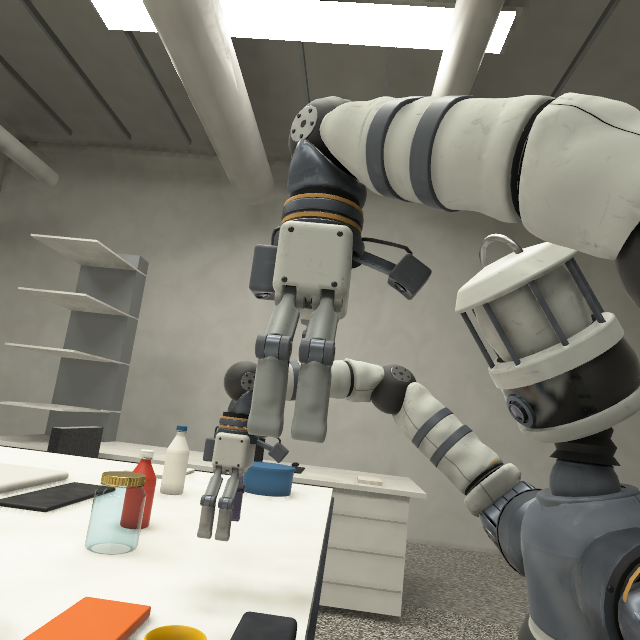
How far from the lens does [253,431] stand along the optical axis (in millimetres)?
288

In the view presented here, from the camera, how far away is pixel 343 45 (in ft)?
13.51

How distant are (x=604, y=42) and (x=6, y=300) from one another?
658.3cm

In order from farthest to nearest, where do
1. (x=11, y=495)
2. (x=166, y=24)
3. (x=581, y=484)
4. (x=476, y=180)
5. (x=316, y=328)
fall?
(x=166, y=24) > (x=11, y=495) > (x=581, y=484) > (x=316, y=328) > (x=476, y=180)

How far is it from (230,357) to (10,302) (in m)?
2.77

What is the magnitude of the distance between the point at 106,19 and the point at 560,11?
11.008ft

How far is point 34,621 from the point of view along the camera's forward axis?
0.59 m

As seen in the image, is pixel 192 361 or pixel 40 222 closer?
pixel 192 361

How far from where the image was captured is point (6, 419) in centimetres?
567.0

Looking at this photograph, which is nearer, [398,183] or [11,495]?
[398,183]

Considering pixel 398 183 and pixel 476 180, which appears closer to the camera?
pixel 476 180

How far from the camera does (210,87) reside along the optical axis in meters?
3.49

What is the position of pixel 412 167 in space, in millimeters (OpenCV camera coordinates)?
(56, -92, 301)

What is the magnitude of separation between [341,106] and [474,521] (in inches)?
220.02

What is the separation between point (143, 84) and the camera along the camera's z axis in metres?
4.94

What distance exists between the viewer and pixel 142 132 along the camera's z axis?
5845mm

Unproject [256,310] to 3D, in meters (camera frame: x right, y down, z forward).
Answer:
(-0.738, -0.110, 5.773)

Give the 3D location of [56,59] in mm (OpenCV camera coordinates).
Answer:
(-2503, -2474, 4718)

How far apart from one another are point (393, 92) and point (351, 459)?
3.73 m

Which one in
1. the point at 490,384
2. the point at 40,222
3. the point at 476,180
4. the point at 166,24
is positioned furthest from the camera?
the point at 40,222

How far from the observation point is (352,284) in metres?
5.78

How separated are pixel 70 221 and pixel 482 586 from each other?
5.91 meters

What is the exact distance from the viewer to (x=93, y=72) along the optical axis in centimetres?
484.7
